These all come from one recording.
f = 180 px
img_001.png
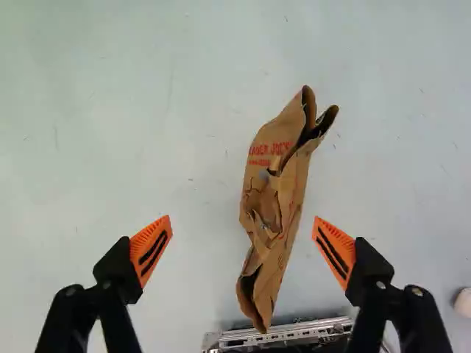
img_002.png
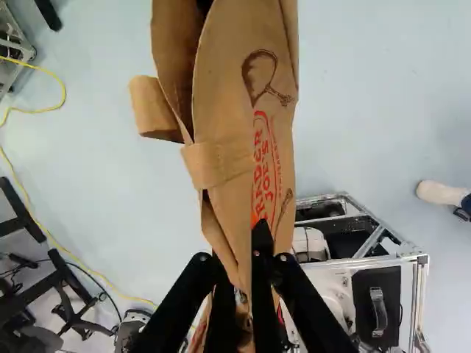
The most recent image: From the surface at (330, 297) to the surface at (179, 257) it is 43 inches.
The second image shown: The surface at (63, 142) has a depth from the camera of 46 inches.
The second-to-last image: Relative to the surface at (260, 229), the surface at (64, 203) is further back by 14 inches.
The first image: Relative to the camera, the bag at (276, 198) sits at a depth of 11 inches.
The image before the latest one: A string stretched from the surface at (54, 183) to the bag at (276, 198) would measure 33 inches.
